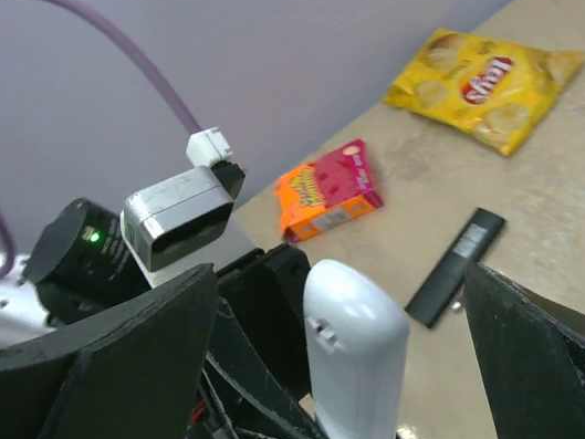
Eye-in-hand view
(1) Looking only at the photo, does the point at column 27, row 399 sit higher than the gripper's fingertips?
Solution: No.
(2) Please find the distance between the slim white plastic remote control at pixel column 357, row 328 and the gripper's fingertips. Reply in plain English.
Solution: Straight-line range from the fingertips to the slim white plastic remote control at pixel column 357, row 328: 0.020 meters.
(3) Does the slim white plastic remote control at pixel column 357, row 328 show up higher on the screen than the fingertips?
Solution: No.
